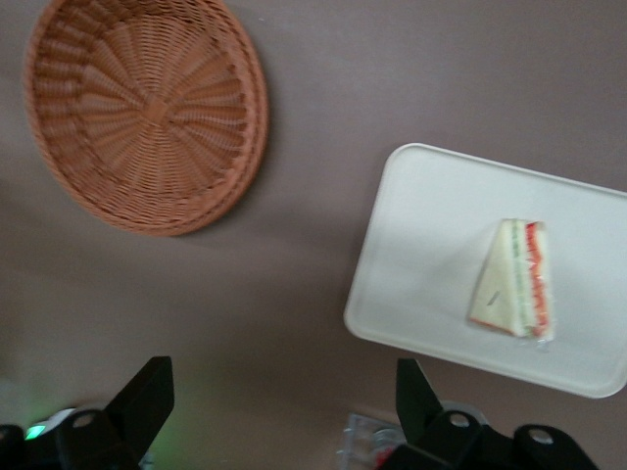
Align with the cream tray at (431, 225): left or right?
Looks like right.
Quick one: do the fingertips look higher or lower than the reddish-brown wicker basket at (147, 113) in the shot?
In the shot, the fingertips appear lower than the reddish-brown wicker basket at (147, 113).
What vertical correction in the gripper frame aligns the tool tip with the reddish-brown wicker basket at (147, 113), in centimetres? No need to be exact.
It's 16 centimetres up in the gripper's frame.
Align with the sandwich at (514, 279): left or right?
Looks like right.
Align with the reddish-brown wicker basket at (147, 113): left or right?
Looks like left.
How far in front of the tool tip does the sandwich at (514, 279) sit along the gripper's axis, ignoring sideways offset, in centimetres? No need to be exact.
25 centimetres forward.
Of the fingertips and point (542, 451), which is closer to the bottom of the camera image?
Point (542, 451) is nearer the bottom of the camera image than the fingertips.
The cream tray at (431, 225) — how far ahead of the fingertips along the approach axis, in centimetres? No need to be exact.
32 centimetres along the approach axis.
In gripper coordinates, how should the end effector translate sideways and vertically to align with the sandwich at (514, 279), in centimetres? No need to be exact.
It's 23 centimetres right and 3 centimetres down.
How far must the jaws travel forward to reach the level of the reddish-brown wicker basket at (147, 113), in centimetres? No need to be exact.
I'd say 34 centimetres.
